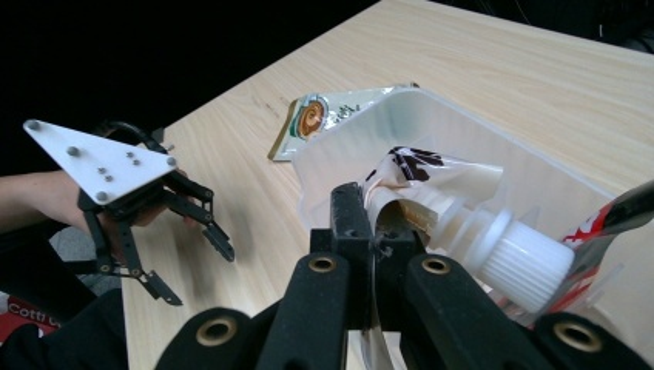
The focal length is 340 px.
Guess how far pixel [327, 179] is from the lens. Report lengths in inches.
12.1
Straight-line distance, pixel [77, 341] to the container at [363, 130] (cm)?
39.2
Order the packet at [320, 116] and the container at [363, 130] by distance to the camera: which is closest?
container
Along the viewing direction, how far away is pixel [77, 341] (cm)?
37.4
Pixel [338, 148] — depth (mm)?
296
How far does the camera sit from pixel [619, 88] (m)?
0.336
